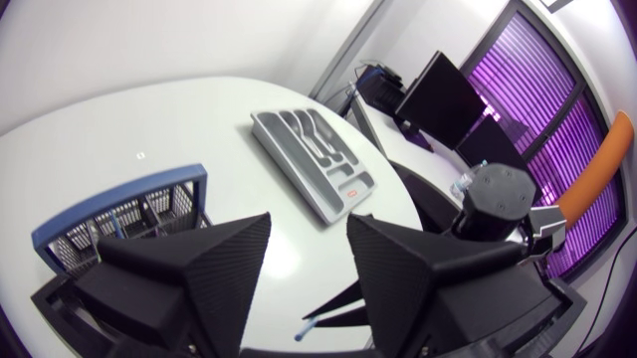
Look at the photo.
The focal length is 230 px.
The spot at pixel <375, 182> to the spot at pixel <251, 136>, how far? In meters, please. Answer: 0.413 m
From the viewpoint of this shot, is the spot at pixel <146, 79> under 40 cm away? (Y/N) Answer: N
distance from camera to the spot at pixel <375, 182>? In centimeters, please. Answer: 71.0 cm
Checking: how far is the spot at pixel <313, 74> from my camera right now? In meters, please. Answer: 1.264 m
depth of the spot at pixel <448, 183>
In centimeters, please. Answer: 123.1 cm
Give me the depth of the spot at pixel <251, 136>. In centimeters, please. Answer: 61.0 cm
